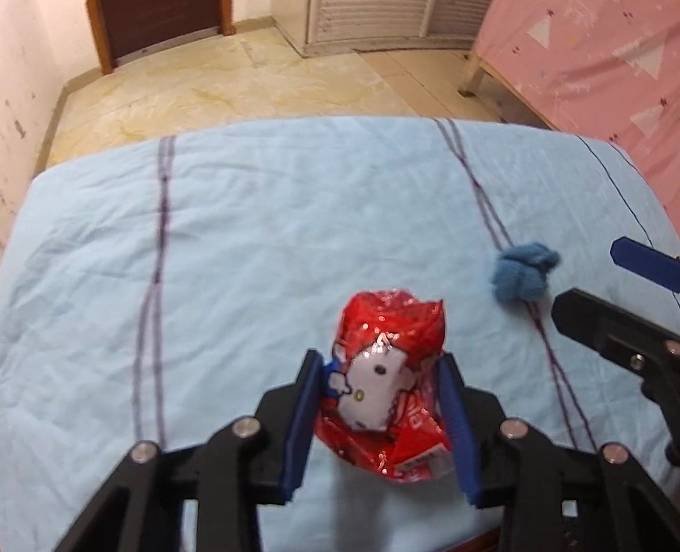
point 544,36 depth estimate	102.1 cm
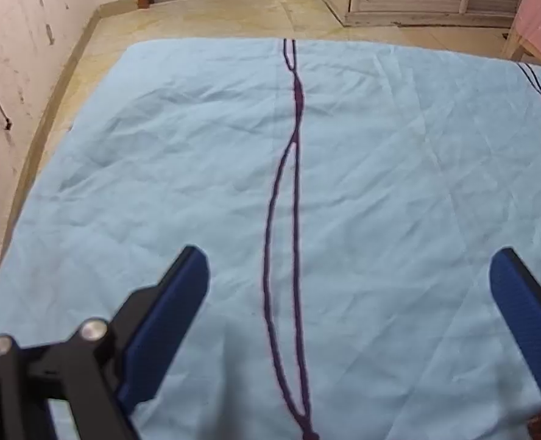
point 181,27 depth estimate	184.2 cm
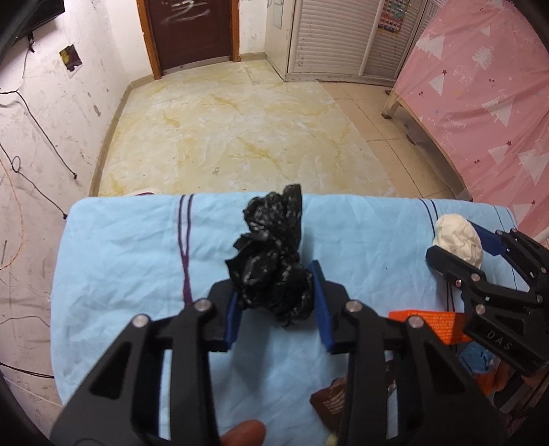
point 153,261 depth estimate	12.1 cm
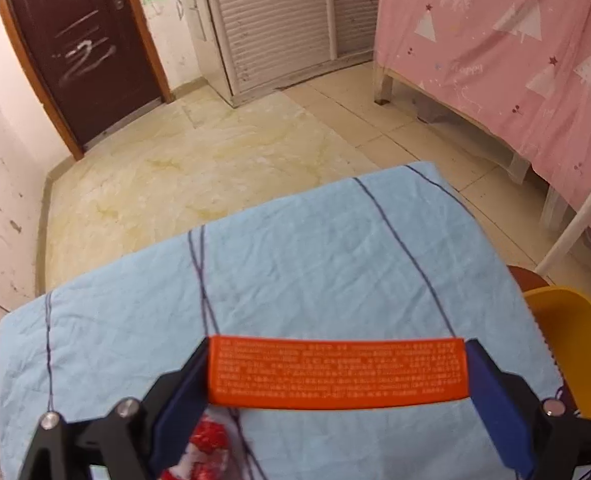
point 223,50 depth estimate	152.7 cm
